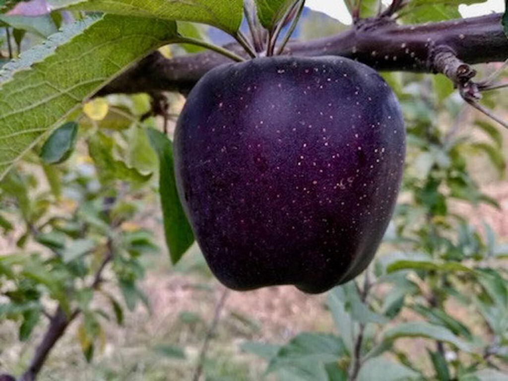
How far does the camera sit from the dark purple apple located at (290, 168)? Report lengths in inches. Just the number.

12.2

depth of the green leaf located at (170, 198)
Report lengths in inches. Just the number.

15.0

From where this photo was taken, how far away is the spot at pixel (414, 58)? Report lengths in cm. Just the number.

32.5

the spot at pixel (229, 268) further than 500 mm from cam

No.

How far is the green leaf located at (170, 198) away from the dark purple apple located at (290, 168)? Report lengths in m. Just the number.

0.085

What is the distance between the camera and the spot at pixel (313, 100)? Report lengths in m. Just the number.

0.311

